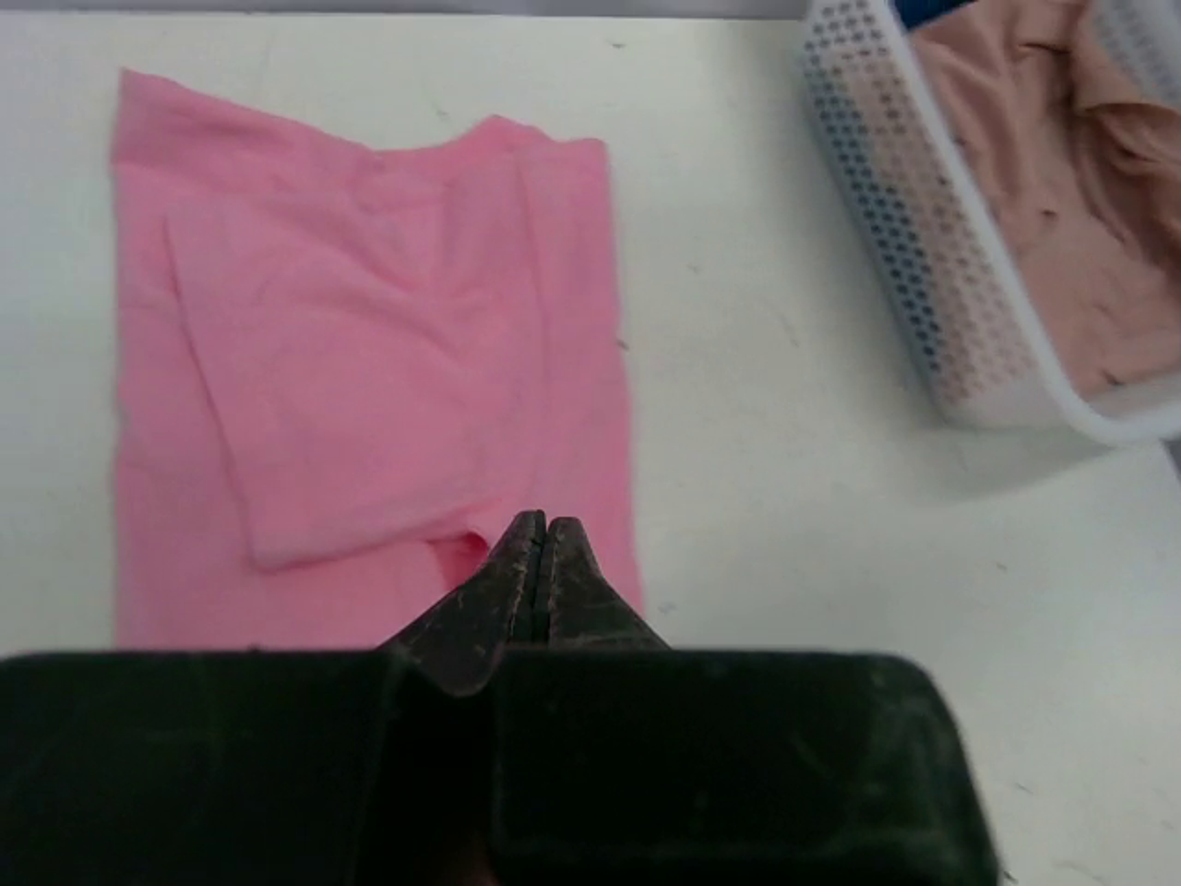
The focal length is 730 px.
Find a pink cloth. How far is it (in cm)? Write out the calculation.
Location: (371, 368)
Edge pixels: (122, 360), (620, 356)
Size in the image = sqrt((620 - 122)^2 + (360 - 356)^2) = 498 px
Real size: about 23.2 cm
Distance from the camera = focal length * real size / size in the image = 730 * 23.2 / 498 = 34.0 cm
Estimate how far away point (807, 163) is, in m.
0.467
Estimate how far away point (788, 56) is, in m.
0.489
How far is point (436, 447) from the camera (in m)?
0.342
